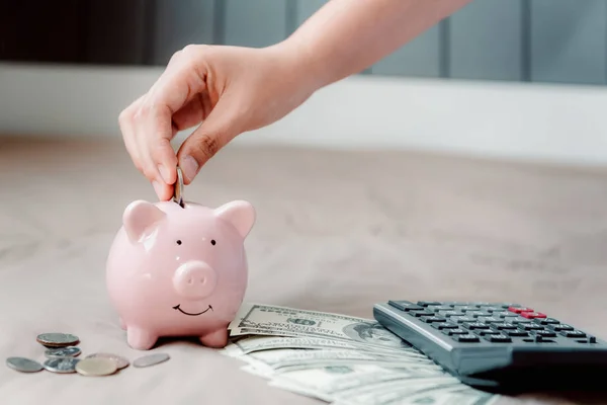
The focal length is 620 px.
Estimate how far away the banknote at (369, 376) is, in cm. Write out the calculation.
Opposite edges: (271, 385), (438, 367)
Physical size ≈ 11.2 cm
Size in pixels = √((438 − 271)² + (385 − 367)²) = 168 px
Depth = focal length × physical size ÷ size in pixels = 620 × 11.2 ÷ 168 = 41.3 cm
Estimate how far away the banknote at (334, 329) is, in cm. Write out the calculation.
Opposite edges: (228, 329), (410, 345)
Physical size ≈ 16.3 cm
Size in pixels = √((410 − 228)² + (345 − 329)²) = 183 px
Depth = focal length × physical size ÷ size in pixels = 620 × 16.3 ÷ 183 = 55.2 cm
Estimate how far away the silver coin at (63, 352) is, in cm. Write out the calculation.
Opposite edges: (44, 352), (81, 352)
Physical size ≈ 2.7 cm
Size in pixels = 81 − 44 = 37 px
Depth = focal length × physical size ÷ size in pixels = 620 × 2.7 ÷ 37 = 45.2 cm
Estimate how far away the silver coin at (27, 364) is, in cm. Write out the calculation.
Opposite edges: (5, 361), (43, 369)
Physical size ≈ 2.6 cm
Size in pixels = √((43 − 5)² + (369 − 361)²) = 39 px
Depth = focal length × physical size ÷ size in pixels = 620 × 2.6 ÷ 39 = 41.3 cm
